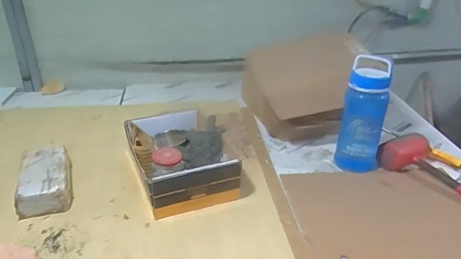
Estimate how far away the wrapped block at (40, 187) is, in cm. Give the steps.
Edges: (44, 147), (44, 215)
True size ~ 16.0 cm
Size in pixels = 215 - 147 = 68 px
Focal length ~ 390 px
Distance = focal length * true size / size in pixels = 390 * 16.0 / 68 = 91.8 cm
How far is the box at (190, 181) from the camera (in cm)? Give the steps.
Edges: (143, 185), (239, 161)
True size ~ 24.9 cm
Size in pixels = sqrt((239 - 143)**2 + (185 - 161)**2) = 99 px
Distance = focal length * true size / size in pixels = 390 * 24.9 / 99 = 98.1 cm
